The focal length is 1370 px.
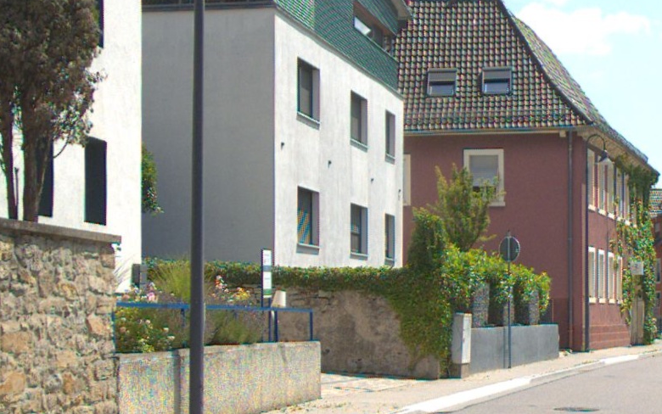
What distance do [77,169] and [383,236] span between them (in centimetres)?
2100

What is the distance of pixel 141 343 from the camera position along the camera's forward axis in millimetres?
14257

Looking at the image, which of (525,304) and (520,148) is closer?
(525,304)

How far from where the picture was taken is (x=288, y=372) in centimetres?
1900

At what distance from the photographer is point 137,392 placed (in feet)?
44.0

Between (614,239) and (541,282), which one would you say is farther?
(614,239)

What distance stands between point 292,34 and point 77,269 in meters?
20.3

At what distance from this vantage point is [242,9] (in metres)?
30.8

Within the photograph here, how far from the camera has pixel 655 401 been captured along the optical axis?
2154 cm

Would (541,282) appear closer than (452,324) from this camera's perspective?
No

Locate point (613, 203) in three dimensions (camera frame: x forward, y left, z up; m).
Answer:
(52.21, -10.85, 0.21)

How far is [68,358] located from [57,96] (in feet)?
7.24

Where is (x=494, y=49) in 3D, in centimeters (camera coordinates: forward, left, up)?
(5000, -593, 547)

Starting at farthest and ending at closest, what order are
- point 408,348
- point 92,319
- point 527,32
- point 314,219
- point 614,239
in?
point 527,32 > point 614,239 > point 314,219 > point 408,348 > point 92,319

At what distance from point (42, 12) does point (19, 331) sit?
2.70m

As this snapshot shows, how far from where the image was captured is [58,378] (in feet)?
38.4

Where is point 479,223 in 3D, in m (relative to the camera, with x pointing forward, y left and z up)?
(40.39, -4.38, -0.43)

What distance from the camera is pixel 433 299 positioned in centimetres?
2766

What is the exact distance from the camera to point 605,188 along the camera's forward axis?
166ft

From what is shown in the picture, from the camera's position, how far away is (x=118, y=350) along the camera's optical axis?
1425 cm

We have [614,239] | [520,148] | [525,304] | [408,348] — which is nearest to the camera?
[408,348]

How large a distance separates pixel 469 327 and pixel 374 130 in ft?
38.0

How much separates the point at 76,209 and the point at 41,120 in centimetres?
731
